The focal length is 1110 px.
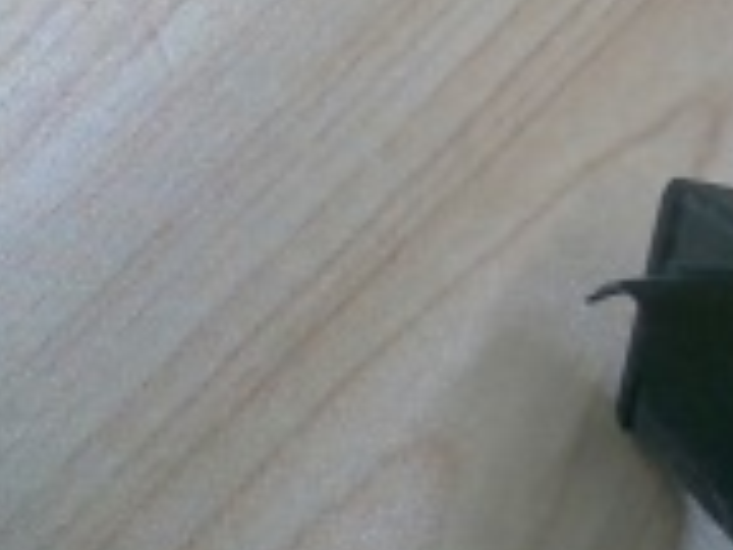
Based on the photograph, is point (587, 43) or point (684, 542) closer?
point (684, 542)

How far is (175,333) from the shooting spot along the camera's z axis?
0.334 ft

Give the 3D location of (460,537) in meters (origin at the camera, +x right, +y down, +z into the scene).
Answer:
(0.007, 0.023, 0.100)

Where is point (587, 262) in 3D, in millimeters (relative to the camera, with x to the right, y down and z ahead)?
(20, -1, 114)

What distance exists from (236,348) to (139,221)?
1.6 cm

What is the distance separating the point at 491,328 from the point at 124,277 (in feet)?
0.114

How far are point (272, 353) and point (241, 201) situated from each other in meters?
0.016

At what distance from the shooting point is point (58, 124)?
0.353 feet

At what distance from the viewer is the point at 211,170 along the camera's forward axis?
110 millimetres

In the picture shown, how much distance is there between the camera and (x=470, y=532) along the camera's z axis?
3.96 inches

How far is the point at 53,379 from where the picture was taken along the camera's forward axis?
97 millimetres

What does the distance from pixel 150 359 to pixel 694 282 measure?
4.6 cm

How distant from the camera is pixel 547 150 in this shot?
0.119m

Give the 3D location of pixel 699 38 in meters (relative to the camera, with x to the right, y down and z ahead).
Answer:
(0.034, -0.025, 0.129)

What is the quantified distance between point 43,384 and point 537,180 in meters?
0.053

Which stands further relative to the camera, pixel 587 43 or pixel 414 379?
pixel 587 43

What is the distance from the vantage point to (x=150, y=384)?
99 millimetres

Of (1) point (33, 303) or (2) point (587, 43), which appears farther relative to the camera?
(2) point (587, 43)

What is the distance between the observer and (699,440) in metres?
0.084

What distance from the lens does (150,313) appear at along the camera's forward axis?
0.335 ft
